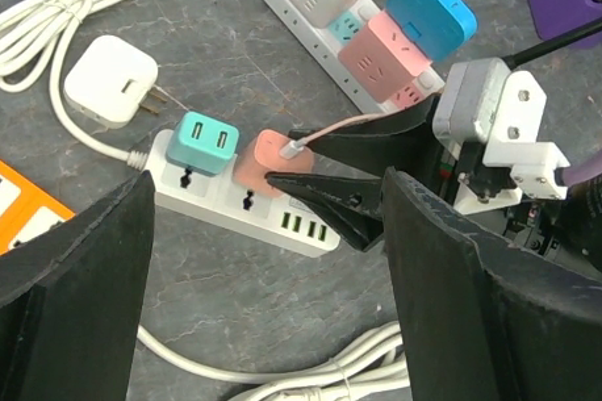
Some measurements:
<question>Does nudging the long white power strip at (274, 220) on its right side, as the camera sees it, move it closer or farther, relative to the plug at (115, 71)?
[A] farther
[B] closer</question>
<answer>[B] closer</answer>
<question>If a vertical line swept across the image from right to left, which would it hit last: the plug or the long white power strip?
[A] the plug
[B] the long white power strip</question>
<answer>[A] the plug</answer>
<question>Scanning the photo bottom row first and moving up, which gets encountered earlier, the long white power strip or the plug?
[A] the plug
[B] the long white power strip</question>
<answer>[B] the long white power strip</answer>
